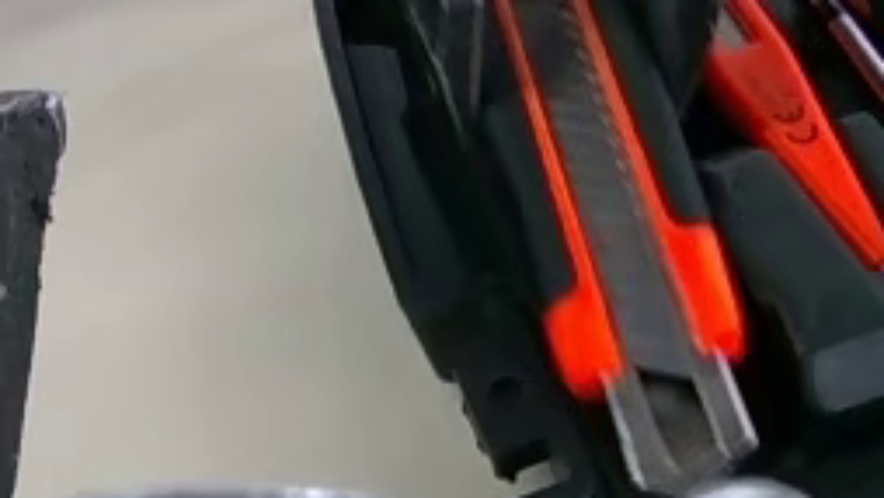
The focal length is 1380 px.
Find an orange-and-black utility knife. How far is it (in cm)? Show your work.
Pixel: (575, 113)
Edge pixels: (498, 162), (674, 108)
Size in pixels = √((674 - 498)² + (162 - 108)²) = 184 px
Actual size ≈ 3.0 cm
Distance from the camera = focal length · actual size / size in pixels = 1380 · 3.0 / 184 = 22.5 cm
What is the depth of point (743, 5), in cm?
26.8
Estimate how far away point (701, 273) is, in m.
0.21
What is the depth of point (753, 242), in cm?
23.0
